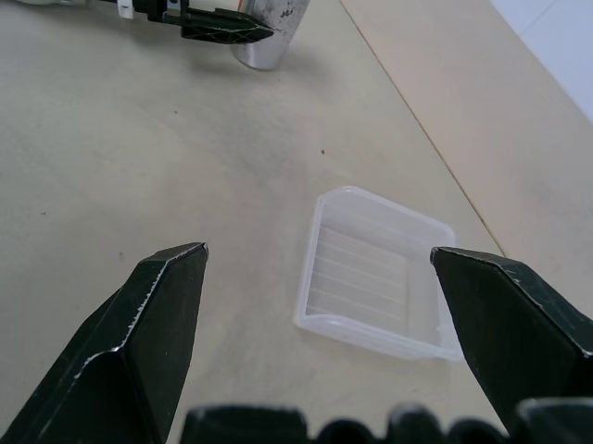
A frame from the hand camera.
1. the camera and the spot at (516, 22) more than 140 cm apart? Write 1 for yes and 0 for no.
0
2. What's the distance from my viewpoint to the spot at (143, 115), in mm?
about 276 mm
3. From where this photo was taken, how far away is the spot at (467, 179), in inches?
about 15.6 in
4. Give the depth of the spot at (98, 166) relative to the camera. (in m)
about 0.242 m
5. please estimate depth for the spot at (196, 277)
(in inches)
about 3.8 in
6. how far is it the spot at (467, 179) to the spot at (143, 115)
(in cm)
about 33.0 cm
